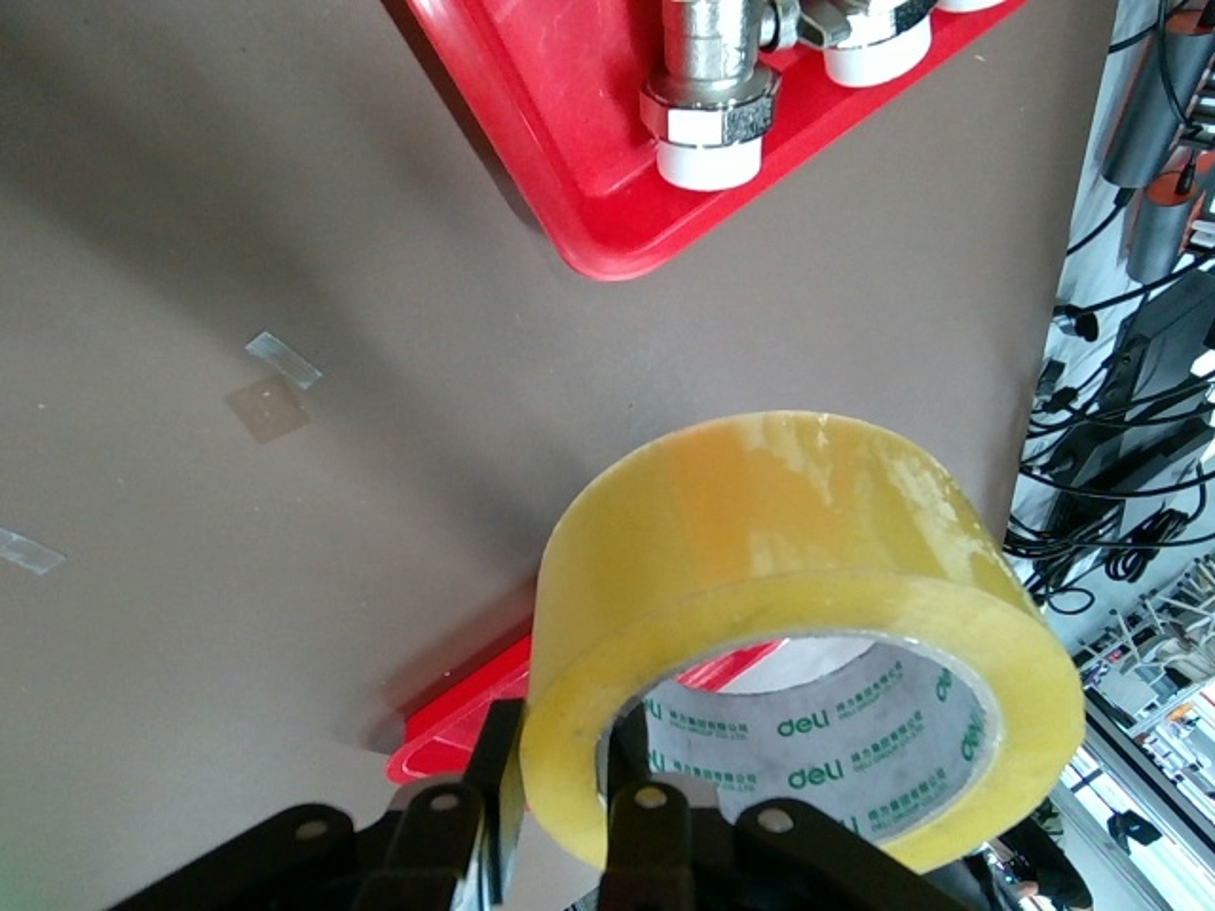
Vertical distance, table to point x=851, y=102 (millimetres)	33
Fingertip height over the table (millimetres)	200
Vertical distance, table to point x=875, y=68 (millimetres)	42
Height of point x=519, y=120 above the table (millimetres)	28
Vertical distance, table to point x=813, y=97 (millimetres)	25
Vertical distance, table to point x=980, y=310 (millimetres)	0
